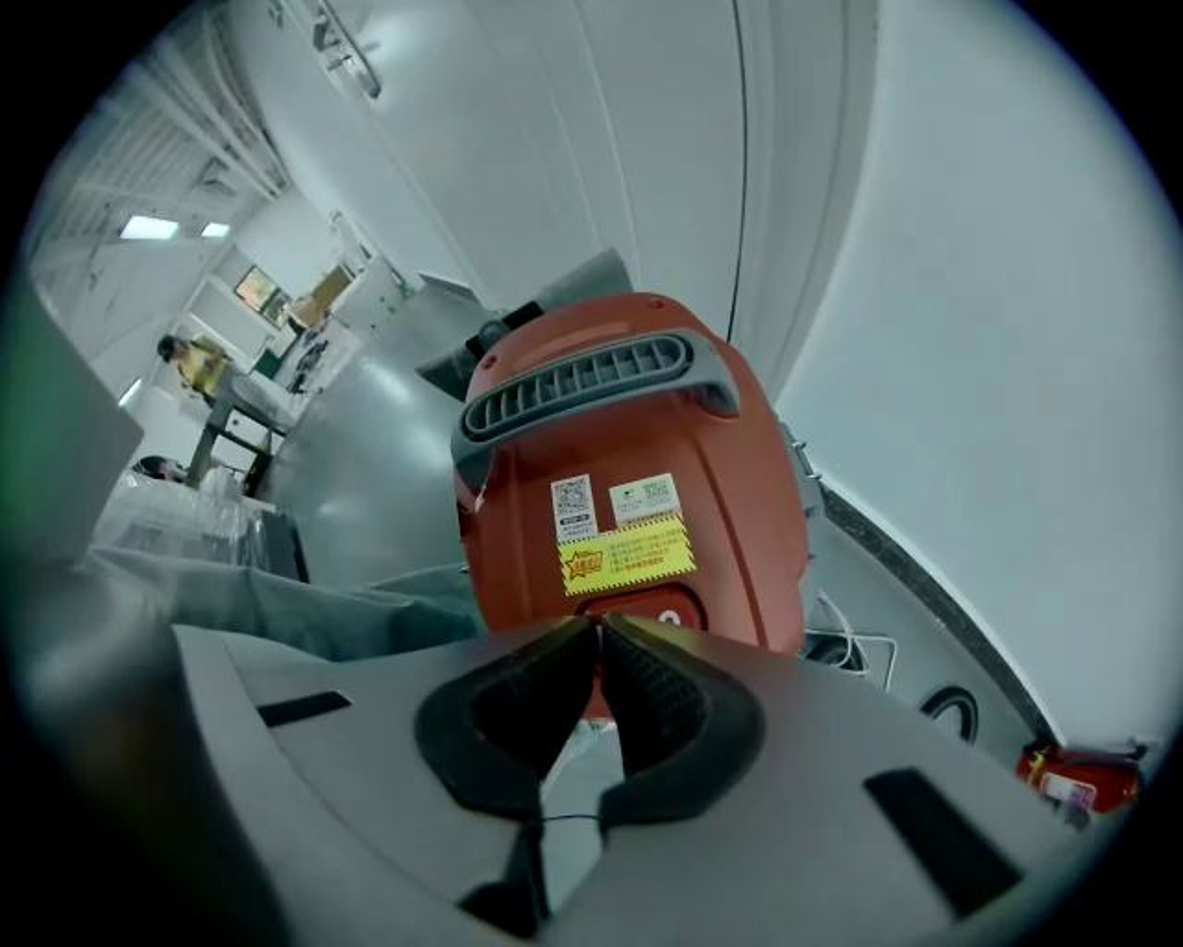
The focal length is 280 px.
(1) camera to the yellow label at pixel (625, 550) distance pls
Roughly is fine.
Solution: 12 cm.
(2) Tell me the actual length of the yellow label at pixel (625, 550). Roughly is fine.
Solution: 6 cm.
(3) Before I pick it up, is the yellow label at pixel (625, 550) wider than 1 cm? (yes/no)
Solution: Yes.
